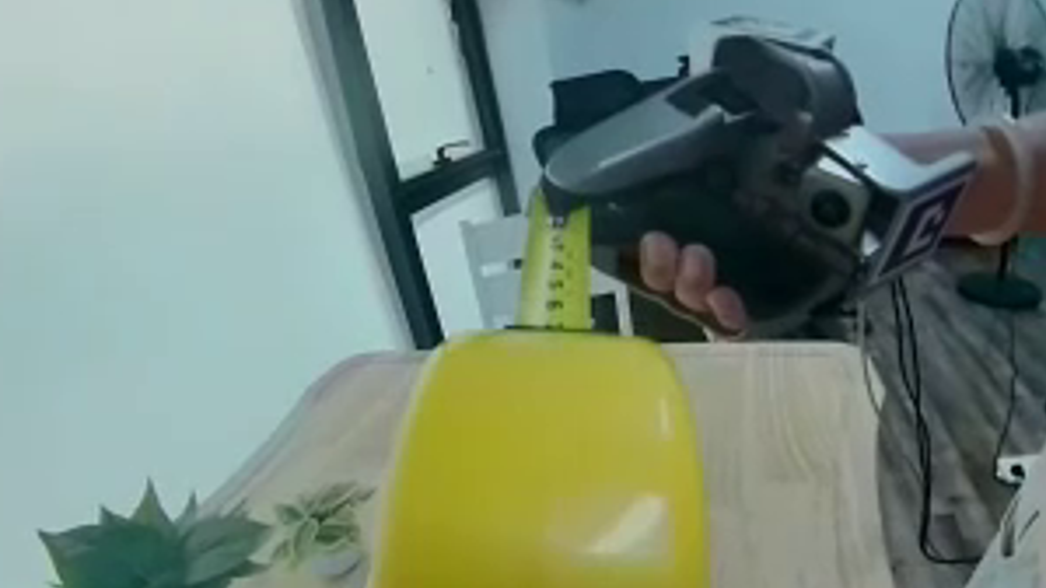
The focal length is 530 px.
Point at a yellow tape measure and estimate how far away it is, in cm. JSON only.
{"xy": [543, 554], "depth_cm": 6.7}
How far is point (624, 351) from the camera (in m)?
0.090
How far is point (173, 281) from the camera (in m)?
0.898
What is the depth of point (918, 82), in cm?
210.4
